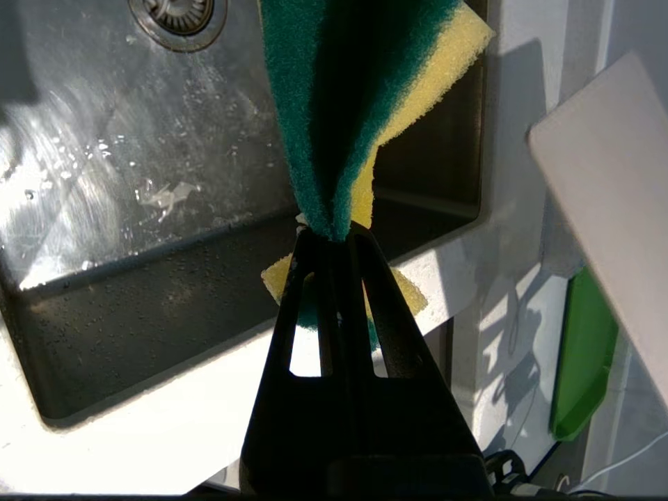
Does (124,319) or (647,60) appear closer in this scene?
(124,319)

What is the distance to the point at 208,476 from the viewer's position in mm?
339

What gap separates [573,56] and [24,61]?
0.645m

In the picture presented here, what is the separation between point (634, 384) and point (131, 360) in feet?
3.930

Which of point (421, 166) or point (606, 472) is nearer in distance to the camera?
point (421, 166)

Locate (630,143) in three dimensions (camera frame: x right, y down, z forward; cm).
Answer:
(26.0, -9.4, 42.2)

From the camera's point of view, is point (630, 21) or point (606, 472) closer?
point (630, 21)

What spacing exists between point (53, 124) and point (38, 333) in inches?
7.71

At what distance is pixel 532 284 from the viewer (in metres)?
0.717

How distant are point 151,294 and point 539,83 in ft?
1.714

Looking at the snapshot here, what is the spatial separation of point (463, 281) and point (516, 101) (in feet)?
0.726

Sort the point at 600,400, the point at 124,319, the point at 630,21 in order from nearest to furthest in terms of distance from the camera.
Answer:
the point at 124,319
the point at 630,21
the point at 600,400

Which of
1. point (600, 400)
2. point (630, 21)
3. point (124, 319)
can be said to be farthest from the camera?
point (600, 400)

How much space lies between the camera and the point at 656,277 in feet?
1.340

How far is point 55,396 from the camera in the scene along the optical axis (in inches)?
11.19

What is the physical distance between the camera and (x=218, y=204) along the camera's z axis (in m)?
0.538

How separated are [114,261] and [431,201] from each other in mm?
398

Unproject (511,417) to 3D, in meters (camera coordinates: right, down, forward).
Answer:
(0.297, 0.284, 0.786)

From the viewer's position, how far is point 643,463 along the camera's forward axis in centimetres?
116.7

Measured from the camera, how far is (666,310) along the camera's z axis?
0.412 m

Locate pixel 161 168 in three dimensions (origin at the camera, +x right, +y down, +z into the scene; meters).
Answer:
(-0.191, -0.089, 0.481)

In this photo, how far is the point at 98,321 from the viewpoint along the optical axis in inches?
14.67

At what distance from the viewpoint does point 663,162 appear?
1.486 feet
